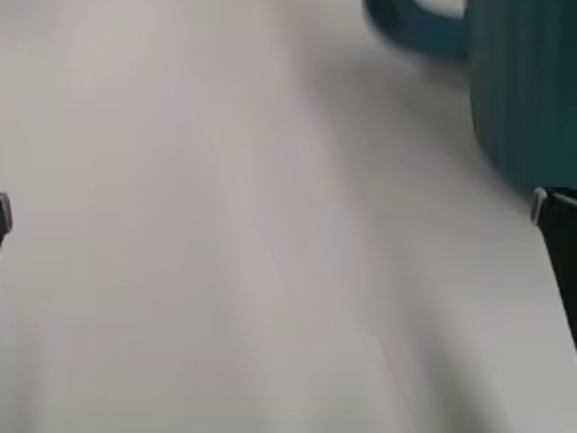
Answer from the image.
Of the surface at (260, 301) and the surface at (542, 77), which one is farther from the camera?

The surface at (260, 301).

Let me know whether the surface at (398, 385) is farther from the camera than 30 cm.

No.

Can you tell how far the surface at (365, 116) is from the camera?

19.8 cm.

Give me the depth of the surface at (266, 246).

17.7 cm.

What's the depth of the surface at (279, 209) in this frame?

18.3 cm.

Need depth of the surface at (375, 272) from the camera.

16.7 cm.

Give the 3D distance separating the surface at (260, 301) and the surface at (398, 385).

3.6 cm.

